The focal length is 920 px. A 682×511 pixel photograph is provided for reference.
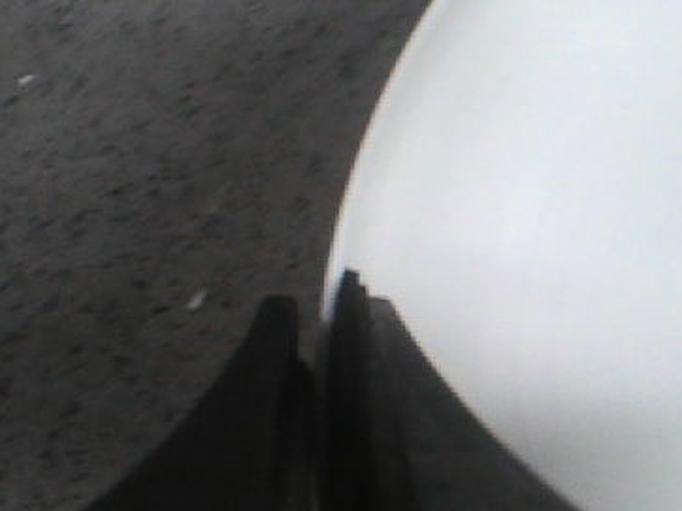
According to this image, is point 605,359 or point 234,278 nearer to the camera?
point 605,359

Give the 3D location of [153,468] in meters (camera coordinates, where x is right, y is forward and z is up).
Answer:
(-0.015, 0.078, -0.017)

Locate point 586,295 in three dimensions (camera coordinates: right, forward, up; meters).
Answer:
(0.045, 0.172, -0.007)

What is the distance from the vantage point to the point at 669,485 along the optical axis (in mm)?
181

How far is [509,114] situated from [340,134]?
0.072 m

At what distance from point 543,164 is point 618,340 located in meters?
0.036

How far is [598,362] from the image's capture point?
0.174 meters

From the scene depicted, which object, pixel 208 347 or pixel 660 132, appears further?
pixel 208 347

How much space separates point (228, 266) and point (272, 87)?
0.150 feet

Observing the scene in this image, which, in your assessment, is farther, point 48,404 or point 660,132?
point 48,404

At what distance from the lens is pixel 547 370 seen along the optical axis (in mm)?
170

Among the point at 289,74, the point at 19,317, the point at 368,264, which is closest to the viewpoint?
the point at 368,264

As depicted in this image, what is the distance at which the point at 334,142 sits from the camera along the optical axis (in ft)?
0.751

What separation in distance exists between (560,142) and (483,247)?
2.5 centimetres

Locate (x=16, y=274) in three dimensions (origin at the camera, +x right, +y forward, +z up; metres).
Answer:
(-0.071, 0.205, -0.004)

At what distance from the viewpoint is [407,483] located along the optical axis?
77mm

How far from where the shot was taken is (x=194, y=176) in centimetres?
21.8

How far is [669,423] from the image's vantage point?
0.180 m

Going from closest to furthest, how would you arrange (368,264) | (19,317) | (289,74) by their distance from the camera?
(368,264)
(19,317)
(289,74)

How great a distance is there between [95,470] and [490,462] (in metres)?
0.144

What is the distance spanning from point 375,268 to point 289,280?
0.220 ft

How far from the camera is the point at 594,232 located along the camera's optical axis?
0.564 ft

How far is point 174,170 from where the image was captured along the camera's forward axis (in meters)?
0.217
